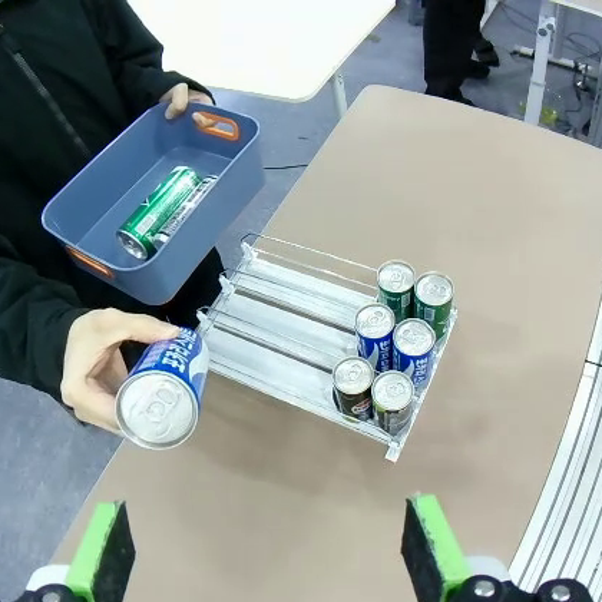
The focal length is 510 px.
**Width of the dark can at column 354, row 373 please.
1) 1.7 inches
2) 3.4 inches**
1

